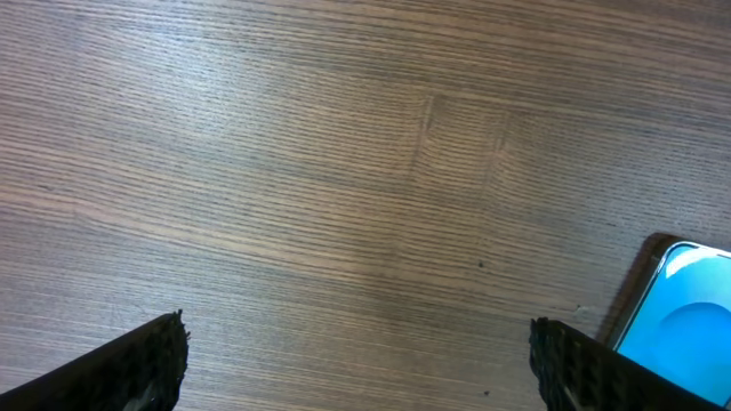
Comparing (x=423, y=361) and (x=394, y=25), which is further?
(x=423, y=361)

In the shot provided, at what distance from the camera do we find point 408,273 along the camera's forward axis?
194mm

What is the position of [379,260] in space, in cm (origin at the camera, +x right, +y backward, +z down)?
(0.7, -19.2, 2.8)

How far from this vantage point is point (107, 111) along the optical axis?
0.178 metres

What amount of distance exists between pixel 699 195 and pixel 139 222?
28.2cm

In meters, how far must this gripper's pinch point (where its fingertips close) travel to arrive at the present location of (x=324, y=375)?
0.132

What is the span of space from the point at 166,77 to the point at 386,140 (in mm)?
108

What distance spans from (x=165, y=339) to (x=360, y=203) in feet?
0.373

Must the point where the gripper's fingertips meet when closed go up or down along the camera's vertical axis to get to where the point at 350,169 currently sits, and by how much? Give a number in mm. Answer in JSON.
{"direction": "up", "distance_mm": 52}

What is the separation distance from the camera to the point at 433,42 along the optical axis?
16.7 cm

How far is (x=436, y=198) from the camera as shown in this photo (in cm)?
18.4

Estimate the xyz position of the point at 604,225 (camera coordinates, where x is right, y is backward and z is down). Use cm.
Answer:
(12.0, -18.5, 0.9)

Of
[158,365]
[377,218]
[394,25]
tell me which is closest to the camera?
[158,365]

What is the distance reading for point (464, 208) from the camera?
0.606 feet

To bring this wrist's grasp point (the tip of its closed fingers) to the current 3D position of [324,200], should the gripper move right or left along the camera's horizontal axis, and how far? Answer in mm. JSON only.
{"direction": "left", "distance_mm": 20}

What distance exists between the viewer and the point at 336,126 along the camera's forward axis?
0.580ft

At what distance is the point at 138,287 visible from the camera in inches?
7.86

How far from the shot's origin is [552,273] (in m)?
0.191

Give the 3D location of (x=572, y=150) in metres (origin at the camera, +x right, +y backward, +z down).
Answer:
(0.099, -0.177, -0.027)

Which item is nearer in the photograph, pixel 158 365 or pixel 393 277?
pixel 158 365

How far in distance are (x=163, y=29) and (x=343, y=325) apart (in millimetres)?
171

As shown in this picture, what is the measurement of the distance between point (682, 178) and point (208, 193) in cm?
23.4

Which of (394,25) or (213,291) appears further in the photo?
(213,291)

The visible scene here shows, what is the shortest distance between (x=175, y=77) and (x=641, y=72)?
216 millimetres

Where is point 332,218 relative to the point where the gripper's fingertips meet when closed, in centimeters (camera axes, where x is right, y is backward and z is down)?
(-1.6, -9.2, -2.8)

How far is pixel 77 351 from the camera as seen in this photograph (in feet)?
0.690

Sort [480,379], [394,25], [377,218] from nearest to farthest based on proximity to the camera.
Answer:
[394,25]
[377,218]
[480,379]
